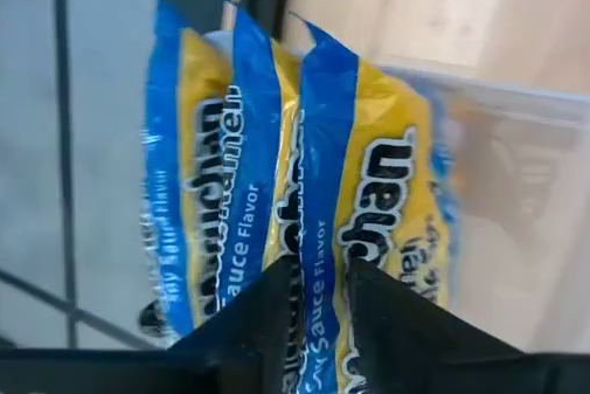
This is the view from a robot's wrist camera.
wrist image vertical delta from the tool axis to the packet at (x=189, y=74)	up by 2 inches
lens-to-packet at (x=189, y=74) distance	5 inches
